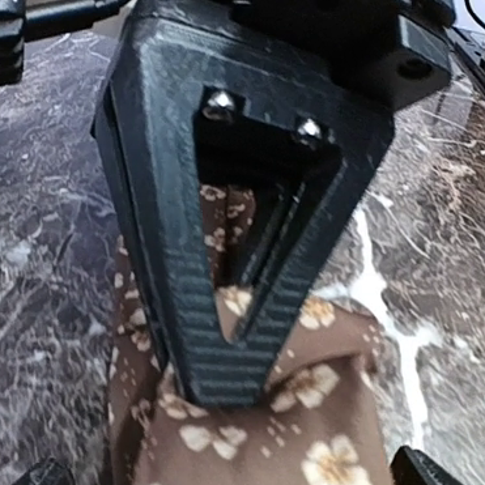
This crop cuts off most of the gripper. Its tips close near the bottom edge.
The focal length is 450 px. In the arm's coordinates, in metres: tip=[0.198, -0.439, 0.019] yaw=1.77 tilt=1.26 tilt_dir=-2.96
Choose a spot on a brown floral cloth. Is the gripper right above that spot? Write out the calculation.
Brown floral cloth: at (284, 477)
Where the gripper would land: (233, 482)
Offset right in the image ≈ 0.008 m
Offset up in the image ≈ -0.007 m
Image right, in the arm's axes = (cos(yaw), sin(yaw)) = (cos(1.77), sin(1.77)) = (-0.198, 0.980)
Image up, in the arm's axes = (-sin(yaw), cos(yaw)) = (-0.980, -0.198)
Move = offset right · image right + offset up · image up = 0.008 · (-0.198, 0.980) + (-0.007) · (-0.980, -0.198) = (0.005, 0.009) m
Goal = tip + move = (0.198, -0.439) + (0.005, 0.009) = (0.203, -0.430) m
Distance to move = √(0.005² + 0.009²) = 0.010 m
Lined up (within 0.02 m)? 0.010 < 0.02, so yes
